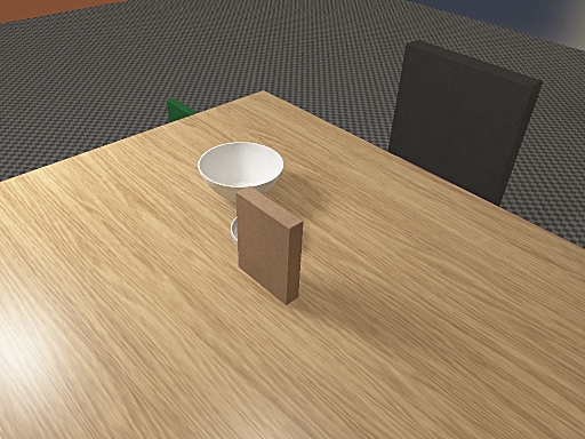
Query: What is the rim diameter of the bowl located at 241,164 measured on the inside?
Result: approx. 15.1cm
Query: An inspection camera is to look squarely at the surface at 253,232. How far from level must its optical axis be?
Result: approx. 0 deg
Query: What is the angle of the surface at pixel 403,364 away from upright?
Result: approx. 90 deg
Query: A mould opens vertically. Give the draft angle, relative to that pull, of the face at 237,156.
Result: approx. 30 deg
